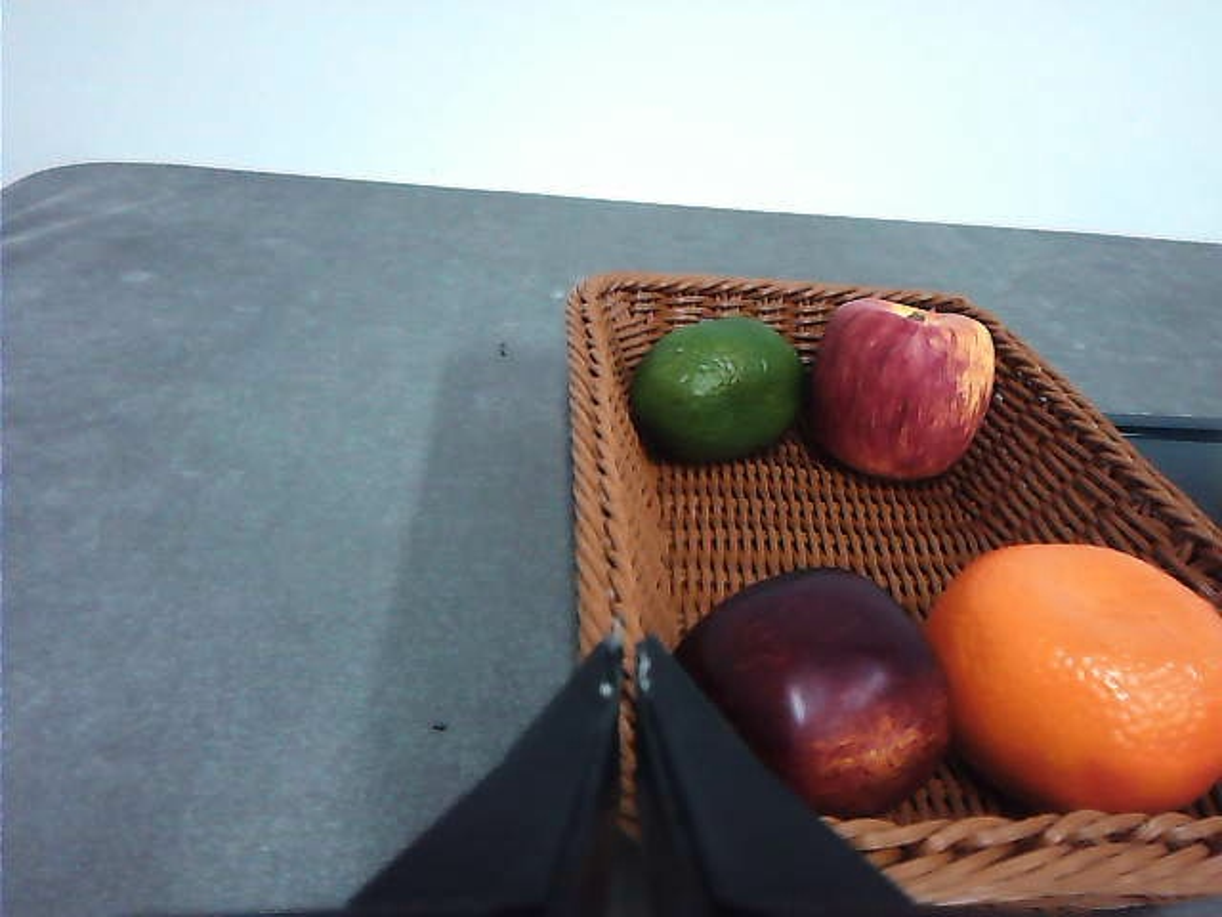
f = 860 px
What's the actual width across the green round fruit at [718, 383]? ~7.1 centimetres
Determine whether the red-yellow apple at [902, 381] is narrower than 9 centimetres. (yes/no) yes
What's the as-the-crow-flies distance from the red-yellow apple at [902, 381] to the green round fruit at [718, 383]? ~7.0 centimetres
